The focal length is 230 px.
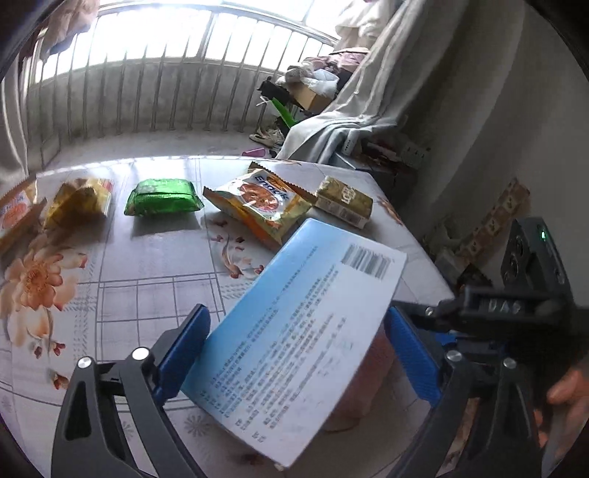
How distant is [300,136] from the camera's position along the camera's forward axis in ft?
2.659

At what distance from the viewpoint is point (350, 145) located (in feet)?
2.421

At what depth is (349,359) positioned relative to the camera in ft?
0.294

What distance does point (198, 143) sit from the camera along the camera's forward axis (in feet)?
4.467

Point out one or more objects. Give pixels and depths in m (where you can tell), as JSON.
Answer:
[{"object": "counter", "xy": [155, 294], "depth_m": 0.142}, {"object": "yellow bag", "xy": [79, 202]}, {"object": "orange noodle bag", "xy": [261, 204], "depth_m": 0.220}, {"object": "green pack", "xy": [162, 197], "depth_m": 0.181}, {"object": "gold box", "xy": [344, 202], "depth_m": 0.273}]

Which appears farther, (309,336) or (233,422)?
(309,336)

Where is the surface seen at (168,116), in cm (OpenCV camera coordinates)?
(-102.0, -106.8, 139.8)

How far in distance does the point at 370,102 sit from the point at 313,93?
42.2 cm

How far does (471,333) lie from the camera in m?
0.095

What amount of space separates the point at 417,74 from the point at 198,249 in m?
1.014

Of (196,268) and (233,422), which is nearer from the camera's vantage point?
(233,422)

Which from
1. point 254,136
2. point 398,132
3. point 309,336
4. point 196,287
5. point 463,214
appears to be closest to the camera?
point 309,336

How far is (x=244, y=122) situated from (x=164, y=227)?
191.8 centimetres

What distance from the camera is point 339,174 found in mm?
401

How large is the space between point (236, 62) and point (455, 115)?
5.243ft

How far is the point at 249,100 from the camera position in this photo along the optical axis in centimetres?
160.4

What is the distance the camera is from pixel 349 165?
0.694 m

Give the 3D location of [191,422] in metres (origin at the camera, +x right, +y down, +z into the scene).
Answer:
(-0.060, 0.103, 0.093)
